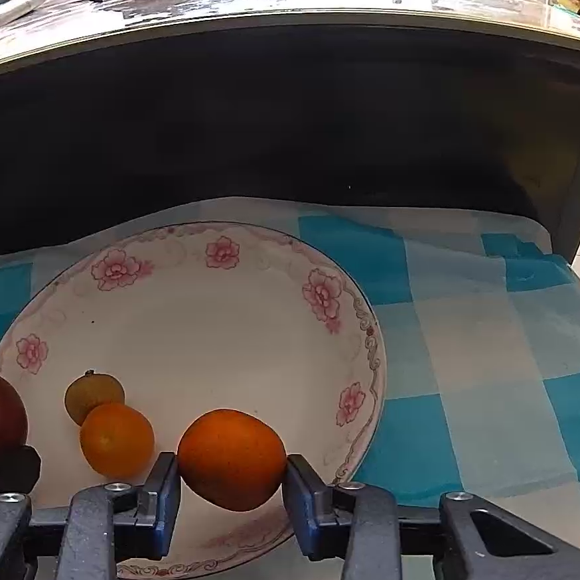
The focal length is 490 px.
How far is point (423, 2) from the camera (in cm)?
18.6
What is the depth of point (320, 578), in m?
0.166
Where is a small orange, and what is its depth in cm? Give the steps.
Position in the image: (115, 433)
Edge pixels: (101, 473), (133, 409)
Size in pixels = sqrt((133 - 101)^2 + (473 - 409)^2) = 72 px
Actual size: about 2.8 cm
Distance from the camera = focal length * actual size / size in pixels = 490 * 2.8 / 72 = 19.1 cm
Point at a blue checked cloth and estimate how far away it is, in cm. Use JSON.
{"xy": [513, 403], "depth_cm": 19.3}
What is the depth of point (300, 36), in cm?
18.4
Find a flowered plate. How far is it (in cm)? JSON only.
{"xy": [203, 316], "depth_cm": 24.2}
